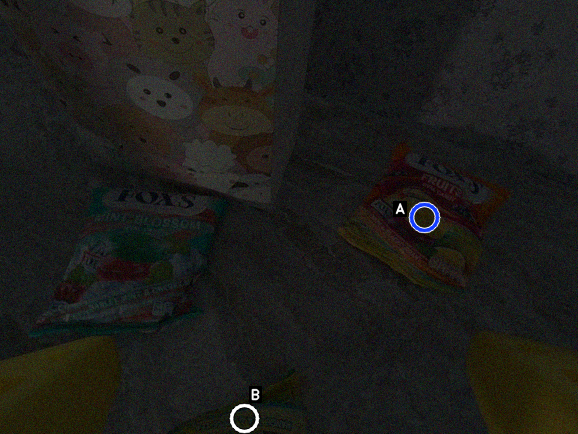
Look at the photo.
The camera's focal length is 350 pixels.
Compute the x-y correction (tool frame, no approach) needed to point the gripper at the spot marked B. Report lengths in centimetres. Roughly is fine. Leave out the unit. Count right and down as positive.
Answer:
[-3, +16]
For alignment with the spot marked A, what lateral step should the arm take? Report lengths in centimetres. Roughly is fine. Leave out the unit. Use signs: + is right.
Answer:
+13
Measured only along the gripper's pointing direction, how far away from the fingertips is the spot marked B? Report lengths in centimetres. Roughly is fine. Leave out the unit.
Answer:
9
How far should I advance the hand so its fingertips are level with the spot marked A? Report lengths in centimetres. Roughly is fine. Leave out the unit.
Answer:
25
